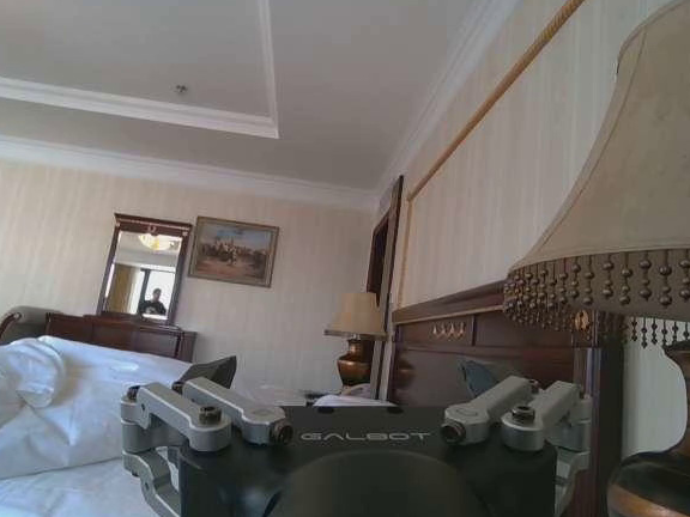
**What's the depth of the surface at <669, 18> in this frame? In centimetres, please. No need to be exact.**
The z-distance from the camera to the surface at <669, 18> is 50 centimeters.

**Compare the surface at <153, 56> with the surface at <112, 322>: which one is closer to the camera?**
Of the two, the surface at <153, 56> and the surface at <112, 322>, the one nearest the camera is the surface at <153, 56>.

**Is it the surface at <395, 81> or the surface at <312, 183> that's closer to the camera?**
Comparing how far the surface at <395, 81> and the surface at <312, 183> are from the camera, the nearer is the surface at <395, 81>.

